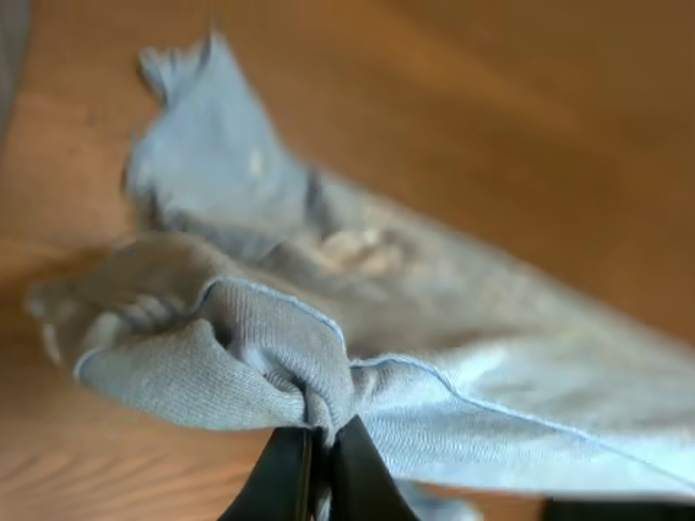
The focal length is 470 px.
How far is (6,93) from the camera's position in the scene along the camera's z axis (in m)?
0.345

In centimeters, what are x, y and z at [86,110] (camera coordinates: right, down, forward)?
(-22.8, -13.1, 39.6)

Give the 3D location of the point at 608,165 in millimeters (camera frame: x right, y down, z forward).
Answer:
(436, -159, 804)

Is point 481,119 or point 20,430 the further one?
point 481,119

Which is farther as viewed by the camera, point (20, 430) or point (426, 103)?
point (426, 103)

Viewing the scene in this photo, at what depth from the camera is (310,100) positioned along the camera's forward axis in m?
0.515

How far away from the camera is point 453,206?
24.23 inches

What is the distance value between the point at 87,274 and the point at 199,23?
0.873 feet

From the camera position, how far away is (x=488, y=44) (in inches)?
25.72

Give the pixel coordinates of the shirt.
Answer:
[249, 361]

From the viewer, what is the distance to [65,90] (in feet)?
1.276

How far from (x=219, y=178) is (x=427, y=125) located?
287 millimetres

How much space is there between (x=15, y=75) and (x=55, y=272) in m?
0.160

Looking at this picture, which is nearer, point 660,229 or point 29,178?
point 29,178

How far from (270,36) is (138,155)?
0.195 m

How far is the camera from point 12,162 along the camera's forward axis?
36.5 cm

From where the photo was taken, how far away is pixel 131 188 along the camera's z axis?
1.351ft

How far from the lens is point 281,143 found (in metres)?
0.493
